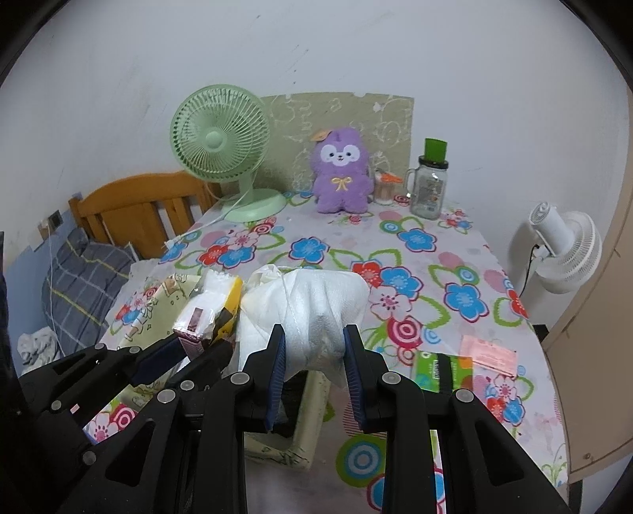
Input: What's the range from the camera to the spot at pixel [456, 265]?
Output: Approx. 391 mm
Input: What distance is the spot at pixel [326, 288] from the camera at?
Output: Approx. 129 mm
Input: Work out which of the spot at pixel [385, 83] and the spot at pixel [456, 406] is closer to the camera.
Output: The spot at pixel [456, 406]
